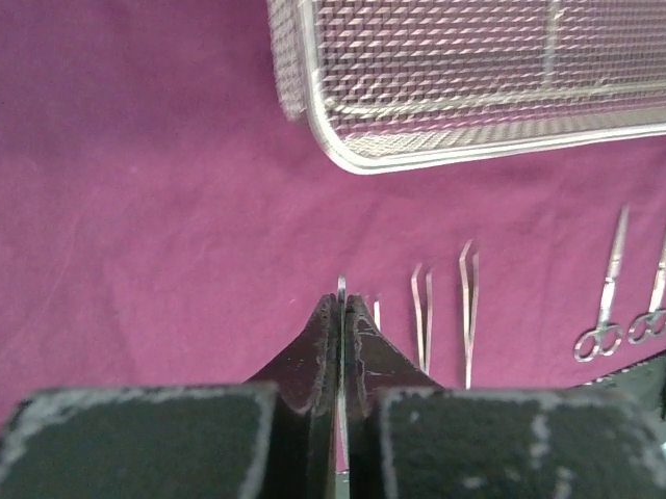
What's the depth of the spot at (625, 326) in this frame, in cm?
approx. 38.1 cm
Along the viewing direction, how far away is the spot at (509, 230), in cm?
approx. 29.8 cm
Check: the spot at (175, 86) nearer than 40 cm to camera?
yes
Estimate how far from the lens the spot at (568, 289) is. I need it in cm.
approx. 33.8 cm
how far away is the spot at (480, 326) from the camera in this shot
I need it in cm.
approx. 31.6 cm
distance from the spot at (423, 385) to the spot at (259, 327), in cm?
approx. 18.9 cm
